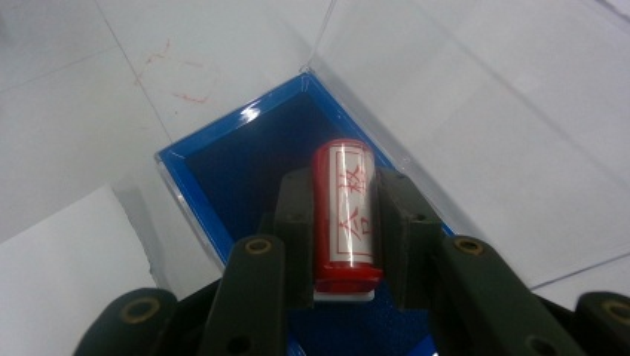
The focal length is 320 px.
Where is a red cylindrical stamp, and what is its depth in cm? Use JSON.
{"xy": [343, 181], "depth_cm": 9.3}
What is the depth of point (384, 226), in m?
0.087
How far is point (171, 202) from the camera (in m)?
0.150
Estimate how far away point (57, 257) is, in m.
0.133
